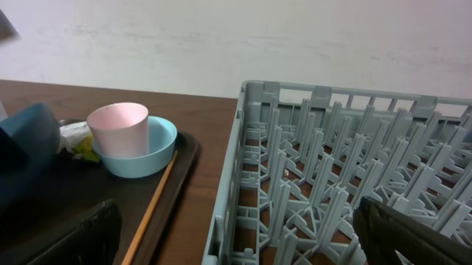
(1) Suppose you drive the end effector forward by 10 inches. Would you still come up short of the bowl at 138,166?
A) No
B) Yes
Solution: A)
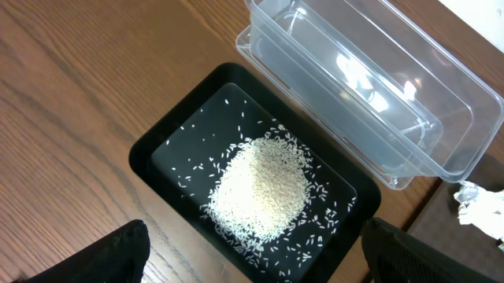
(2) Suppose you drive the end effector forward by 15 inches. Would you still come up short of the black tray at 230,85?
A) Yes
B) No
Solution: B)
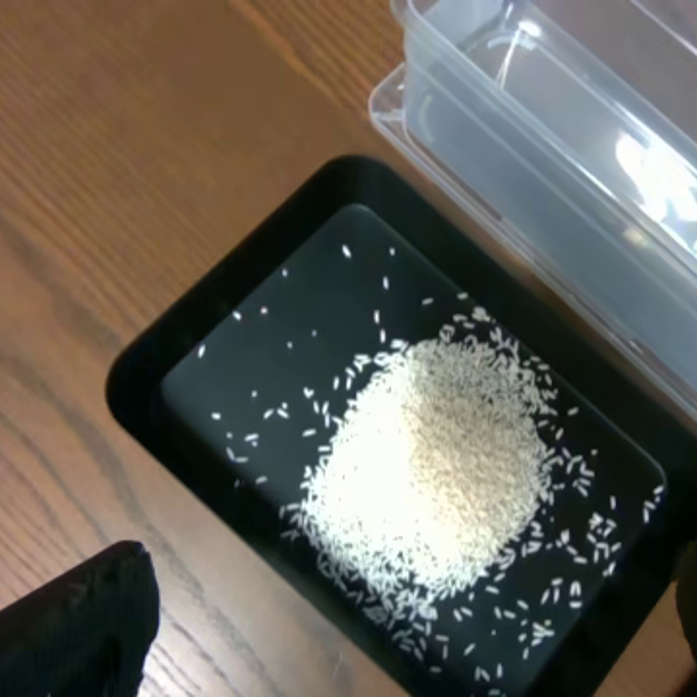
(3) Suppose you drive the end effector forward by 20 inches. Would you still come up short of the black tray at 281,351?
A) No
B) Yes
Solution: A)
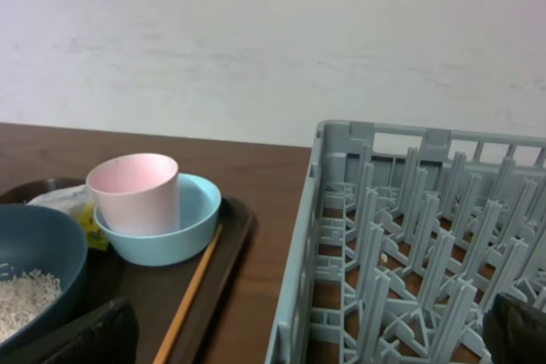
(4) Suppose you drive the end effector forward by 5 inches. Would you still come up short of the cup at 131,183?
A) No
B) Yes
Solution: B)
